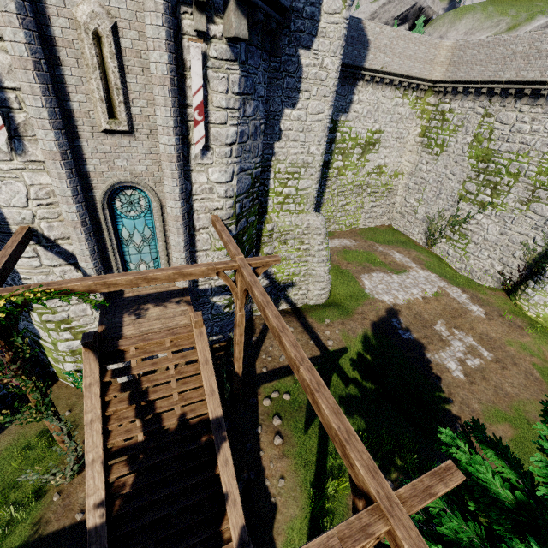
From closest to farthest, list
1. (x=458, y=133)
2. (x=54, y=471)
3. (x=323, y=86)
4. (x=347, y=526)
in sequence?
(x=347, y=526) → (x=54, y=471) → (x=323, y=86) → (x=458, y=133)

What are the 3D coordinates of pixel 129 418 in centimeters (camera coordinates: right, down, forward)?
(-390, 390, 740)

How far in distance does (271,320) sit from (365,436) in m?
7.95

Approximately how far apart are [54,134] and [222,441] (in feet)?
30.4

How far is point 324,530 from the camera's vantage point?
8.05m

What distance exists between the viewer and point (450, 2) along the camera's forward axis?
68.1 meters

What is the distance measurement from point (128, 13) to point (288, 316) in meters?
14.4

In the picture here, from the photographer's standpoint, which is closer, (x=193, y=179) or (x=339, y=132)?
(x=193, y=179)

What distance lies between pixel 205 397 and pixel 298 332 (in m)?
8.00

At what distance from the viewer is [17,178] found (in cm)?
766

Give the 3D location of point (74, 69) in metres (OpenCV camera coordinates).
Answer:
(-5.06, -5.17, 6.93)

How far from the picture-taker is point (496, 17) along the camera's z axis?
1875 inches

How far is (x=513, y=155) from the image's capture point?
1975 cm

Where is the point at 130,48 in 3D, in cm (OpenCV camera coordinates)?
(-373, -587, 713)

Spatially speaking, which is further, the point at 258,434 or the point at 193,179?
the point at 258,434

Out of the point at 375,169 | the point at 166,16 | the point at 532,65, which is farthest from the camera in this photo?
the point at 375,169

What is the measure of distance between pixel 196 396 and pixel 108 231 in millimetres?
6109

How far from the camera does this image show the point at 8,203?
25.8ft

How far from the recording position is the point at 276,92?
12.2 m

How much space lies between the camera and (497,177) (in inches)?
821

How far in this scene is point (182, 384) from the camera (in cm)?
820

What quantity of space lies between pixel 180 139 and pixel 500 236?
2409 centimetres

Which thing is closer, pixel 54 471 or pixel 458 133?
pixel 54 471
